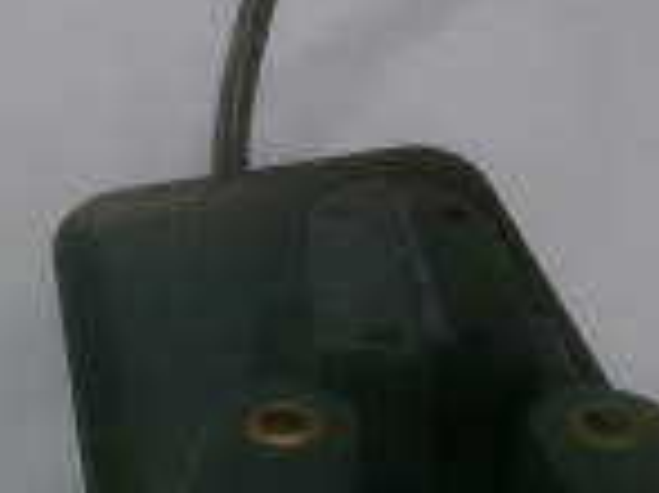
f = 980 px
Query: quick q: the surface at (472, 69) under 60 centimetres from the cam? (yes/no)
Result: Yes
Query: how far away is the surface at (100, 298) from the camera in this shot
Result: 10.5 centimetres
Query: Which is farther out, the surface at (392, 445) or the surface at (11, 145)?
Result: The surface at (11, 145)
